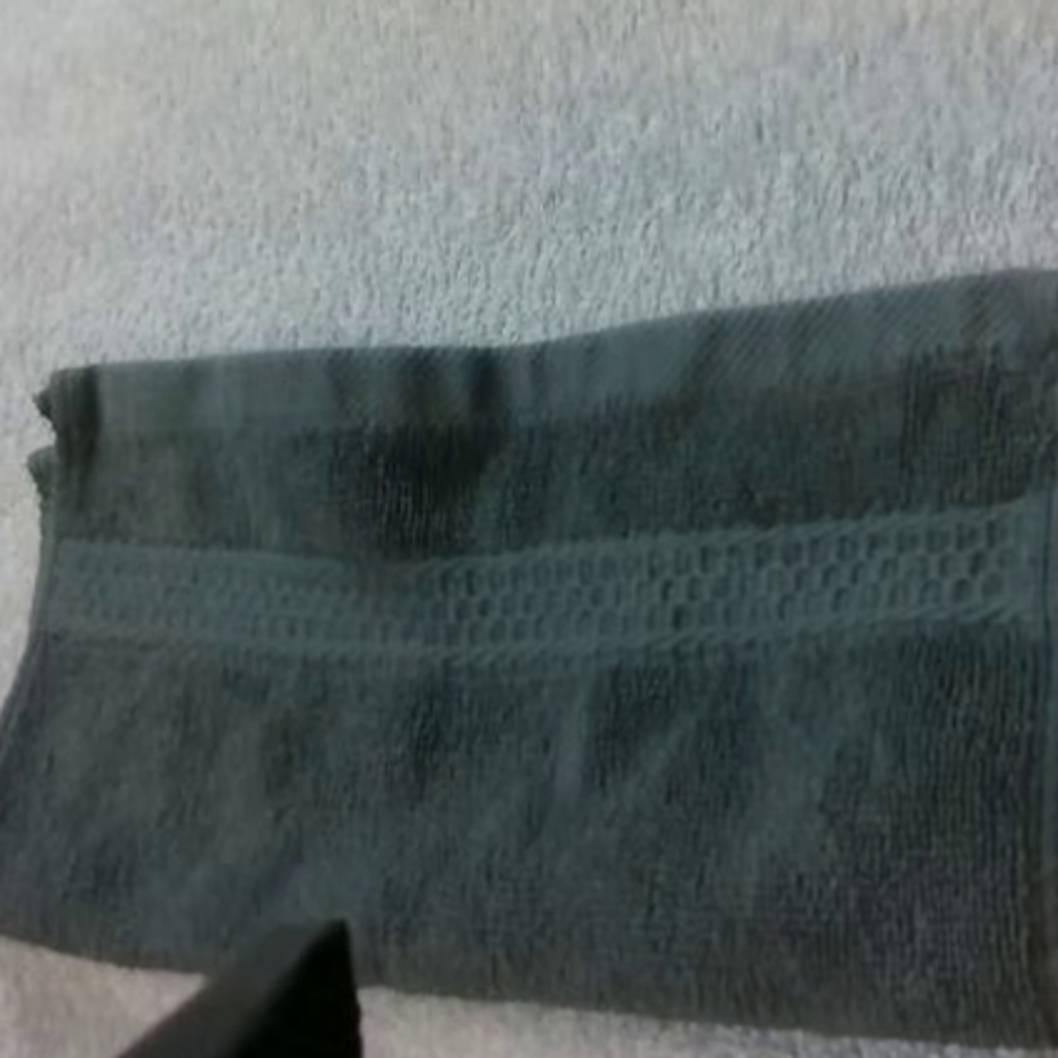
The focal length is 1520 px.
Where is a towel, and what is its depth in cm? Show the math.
Pixel: (579, 659)
Edge pixels: (513, 345), (515, 998)
Size in pixels = √((515 - 513)² + (998 - 345)²) = 653 px
Real size ≈ 14.9 cm
Depth = focal length × real size / size in pixels = 1520 × 14.9 / 653 = 34.7 cm
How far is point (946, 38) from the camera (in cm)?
31.7
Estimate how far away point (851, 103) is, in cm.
32.7
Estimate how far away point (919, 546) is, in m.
0.299
